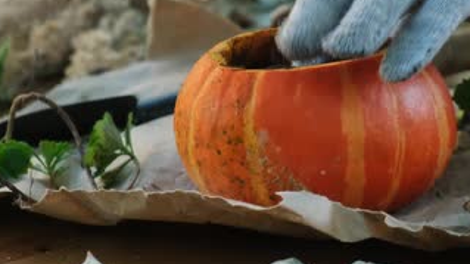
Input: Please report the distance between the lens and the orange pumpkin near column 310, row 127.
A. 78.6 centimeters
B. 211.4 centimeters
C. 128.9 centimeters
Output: C
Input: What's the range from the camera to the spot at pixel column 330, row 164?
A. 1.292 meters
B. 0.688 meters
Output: A
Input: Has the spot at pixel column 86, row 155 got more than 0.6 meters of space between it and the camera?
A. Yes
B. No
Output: A
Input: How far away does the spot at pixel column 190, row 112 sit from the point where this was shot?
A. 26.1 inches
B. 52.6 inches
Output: B
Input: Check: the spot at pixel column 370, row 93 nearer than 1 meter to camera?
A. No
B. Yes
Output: A
